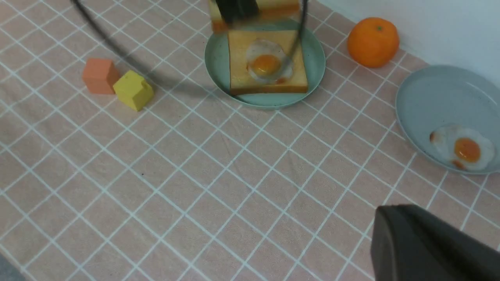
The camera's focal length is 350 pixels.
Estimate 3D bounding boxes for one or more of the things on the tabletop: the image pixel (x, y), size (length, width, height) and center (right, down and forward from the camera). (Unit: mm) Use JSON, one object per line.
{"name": "yellow block", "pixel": [132, 89], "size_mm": [39, 38, 35], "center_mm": [-162, -67, 506]}
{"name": "orange block", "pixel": [99, 75], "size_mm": [38, 37, 36], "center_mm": [-210, -89, 515]}
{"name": "orange fruit", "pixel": [373, 42], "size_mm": [67, 57, 58], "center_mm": [189, -144, 552]}

